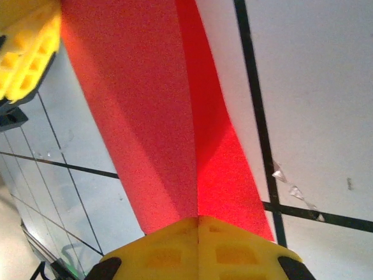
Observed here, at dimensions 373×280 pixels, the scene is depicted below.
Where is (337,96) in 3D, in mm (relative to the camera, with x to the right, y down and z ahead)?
(41, -12, 66)

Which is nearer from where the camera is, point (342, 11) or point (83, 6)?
point (342, 11)

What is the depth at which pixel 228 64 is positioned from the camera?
8.5 centimetres

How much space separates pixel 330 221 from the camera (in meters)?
0.080

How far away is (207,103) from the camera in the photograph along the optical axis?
0.311 ft

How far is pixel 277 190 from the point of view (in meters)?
0.090

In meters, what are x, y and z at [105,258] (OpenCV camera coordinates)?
(-0.021, 0.030, 0.065)

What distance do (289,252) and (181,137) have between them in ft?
0.204

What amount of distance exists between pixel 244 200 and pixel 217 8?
0.071 metres

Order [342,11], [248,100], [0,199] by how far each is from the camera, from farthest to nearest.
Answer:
[0,199] > [248,100] > [342,11]

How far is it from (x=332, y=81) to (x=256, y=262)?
0.052m

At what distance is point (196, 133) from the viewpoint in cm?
10.3

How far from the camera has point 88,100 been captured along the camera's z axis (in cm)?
15.8

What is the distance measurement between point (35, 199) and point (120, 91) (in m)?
0.345

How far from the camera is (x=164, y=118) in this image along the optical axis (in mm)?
114

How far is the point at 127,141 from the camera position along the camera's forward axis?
0.469ft

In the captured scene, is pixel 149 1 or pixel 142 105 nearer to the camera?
pixel 149 1

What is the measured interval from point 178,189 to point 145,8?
8.3 cm

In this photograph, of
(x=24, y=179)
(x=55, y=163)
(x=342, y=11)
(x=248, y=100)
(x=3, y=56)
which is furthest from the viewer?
(x=24, y=179)

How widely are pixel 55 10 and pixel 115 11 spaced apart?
1.51 inches

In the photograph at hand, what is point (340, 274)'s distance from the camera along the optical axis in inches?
3.34

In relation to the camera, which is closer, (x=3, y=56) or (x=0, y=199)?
(x=3, y=56)

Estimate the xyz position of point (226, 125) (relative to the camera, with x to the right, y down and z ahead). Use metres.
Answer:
(0.015, -0.005, 0.093)
